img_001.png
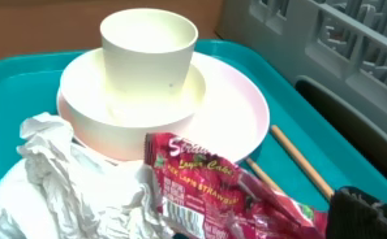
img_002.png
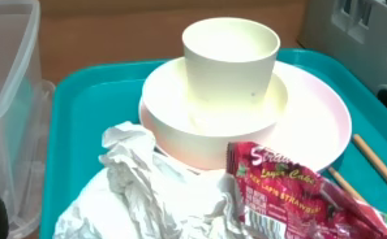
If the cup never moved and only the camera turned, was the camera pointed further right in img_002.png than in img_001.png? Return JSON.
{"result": "no"}
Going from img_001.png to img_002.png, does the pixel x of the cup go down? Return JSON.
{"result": "no"}
